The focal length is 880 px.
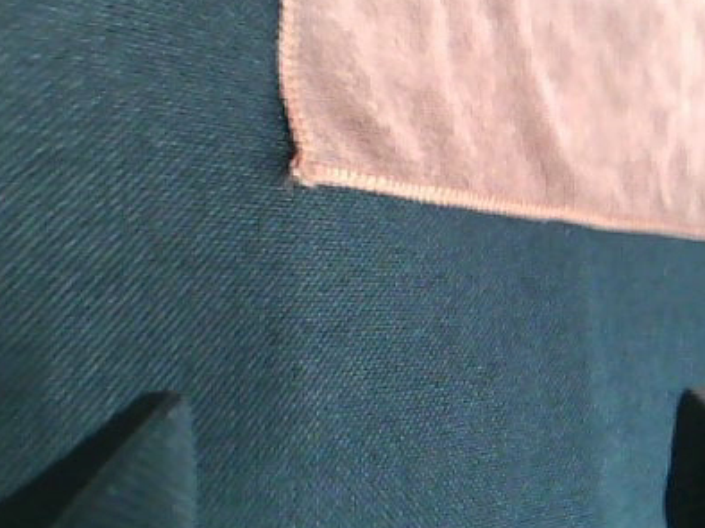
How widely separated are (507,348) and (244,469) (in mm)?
102

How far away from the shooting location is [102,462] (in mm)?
98

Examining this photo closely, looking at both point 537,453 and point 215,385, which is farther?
point 537,453

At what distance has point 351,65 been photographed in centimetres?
24.9

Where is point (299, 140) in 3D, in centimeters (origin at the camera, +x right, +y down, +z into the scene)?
(-1.4, -3.3, 23.5)

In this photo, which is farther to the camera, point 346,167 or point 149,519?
point 346,167

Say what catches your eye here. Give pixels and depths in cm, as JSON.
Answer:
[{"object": "towel", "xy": [541, 29], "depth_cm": 30.7}]

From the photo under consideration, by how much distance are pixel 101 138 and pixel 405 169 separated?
9.2 cm

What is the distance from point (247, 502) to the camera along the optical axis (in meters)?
0.220

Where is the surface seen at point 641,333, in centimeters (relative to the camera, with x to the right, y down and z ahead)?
(11.2, 2.7, 33.6)

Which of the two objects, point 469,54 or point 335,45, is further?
point 469,54

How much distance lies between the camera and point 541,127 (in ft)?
0.996

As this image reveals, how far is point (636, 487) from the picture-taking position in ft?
1.066

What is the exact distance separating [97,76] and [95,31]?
0.033ft

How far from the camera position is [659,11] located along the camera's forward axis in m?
0.361

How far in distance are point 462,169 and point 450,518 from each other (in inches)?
4.15

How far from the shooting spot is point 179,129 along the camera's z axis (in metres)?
0.215

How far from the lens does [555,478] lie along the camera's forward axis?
11.60 inches
